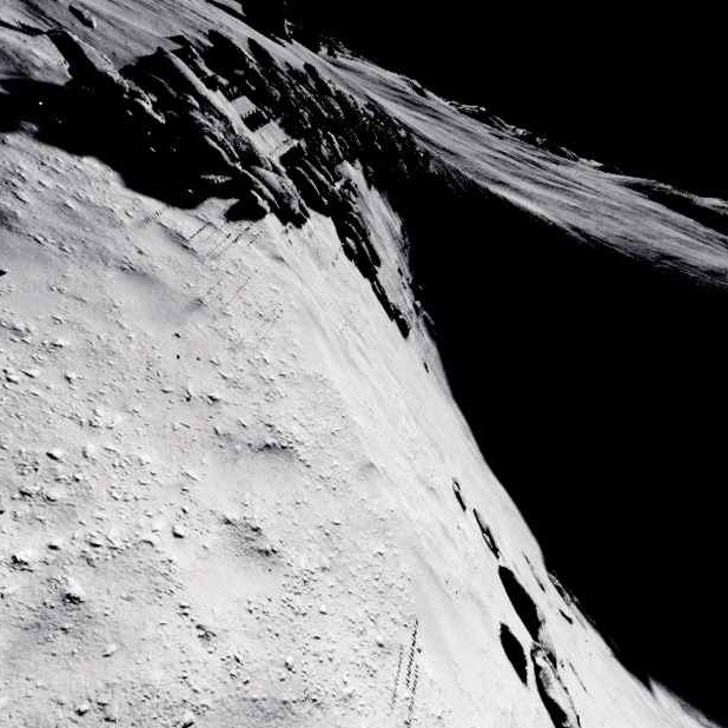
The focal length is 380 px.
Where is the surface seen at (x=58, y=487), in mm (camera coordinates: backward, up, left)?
(-2474, -811, 2022)

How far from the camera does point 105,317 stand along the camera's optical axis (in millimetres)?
3681

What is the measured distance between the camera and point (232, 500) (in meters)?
3.41

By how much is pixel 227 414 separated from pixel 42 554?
6.34 feet

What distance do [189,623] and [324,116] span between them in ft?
70.0

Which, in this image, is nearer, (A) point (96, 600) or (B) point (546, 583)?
(A) point (96, 600)

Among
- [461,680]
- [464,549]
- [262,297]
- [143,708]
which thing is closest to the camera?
[143,708]

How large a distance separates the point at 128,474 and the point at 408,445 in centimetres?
599

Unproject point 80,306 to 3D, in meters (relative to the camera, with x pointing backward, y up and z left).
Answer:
(-3.57, 0.55, 2.72)

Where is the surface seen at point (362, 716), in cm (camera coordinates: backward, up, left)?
(-287, -265, 2)

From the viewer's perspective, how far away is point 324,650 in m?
3.03

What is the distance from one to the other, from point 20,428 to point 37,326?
1066 millimetres

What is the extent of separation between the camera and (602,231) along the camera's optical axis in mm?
66697

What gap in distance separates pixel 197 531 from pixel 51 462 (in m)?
1.12

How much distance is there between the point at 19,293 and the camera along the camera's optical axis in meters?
3.24

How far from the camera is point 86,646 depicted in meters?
2.04

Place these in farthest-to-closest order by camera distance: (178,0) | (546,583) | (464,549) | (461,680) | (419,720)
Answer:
(178,0) → (546,583) → (464,549) → (461,680) → (419,720)

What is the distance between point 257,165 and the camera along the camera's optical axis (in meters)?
8.59

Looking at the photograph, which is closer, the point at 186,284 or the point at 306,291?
the point at 186,284

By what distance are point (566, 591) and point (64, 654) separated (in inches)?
939

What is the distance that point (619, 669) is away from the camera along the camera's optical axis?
1835 centimetres

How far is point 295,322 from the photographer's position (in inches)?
235
